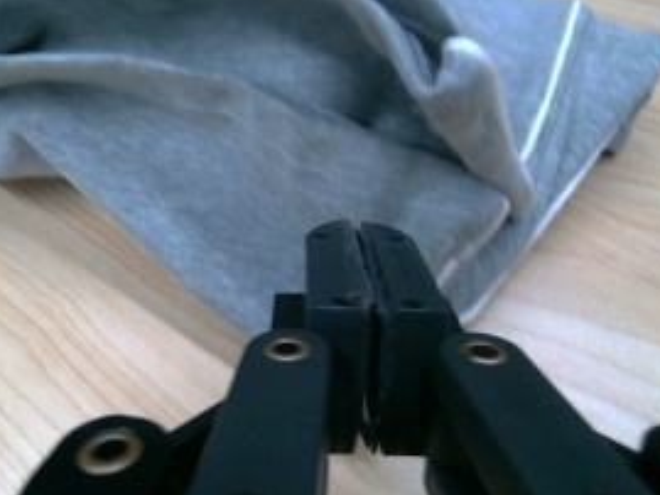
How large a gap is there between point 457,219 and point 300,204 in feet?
0.180

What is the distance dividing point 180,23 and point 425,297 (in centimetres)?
12.7

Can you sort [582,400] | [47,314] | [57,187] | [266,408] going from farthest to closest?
[57,187] → [47,314] → [582,400] → [266,408]

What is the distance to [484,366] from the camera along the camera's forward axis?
0.229 ft

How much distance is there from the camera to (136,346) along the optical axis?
6.36 inches

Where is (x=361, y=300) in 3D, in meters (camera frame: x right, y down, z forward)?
(0.005, 0.008, 0.079)

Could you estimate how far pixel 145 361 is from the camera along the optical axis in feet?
0.520

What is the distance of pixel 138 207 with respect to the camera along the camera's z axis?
0.497 ft

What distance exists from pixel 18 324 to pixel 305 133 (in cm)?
11.0

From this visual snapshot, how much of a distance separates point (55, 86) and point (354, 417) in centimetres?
14.6

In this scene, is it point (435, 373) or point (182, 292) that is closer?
point (435, 373)

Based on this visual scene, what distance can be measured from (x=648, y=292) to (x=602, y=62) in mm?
73

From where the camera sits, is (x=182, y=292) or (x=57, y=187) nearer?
(x=182, y=292)

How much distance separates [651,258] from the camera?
17.3 cm

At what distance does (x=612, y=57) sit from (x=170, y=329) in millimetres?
163

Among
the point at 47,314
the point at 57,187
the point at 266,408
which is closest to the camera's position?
the point at 266,408

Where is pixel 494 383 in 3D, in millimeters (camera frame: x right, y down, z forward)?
(20, 17, 66)

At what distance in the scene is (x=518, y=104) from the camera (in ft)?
0.533

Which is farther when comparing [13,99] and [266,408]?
[13,99]

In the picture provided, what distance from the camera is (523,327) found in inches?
6.34

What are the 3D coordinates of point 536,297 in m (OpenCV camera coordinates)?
(0.063, 0.016, 0.167)

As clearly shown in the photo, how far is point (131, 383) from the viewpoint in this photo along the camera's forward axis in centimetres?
15.5

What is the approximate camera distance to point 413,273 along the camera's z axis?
0.281ft
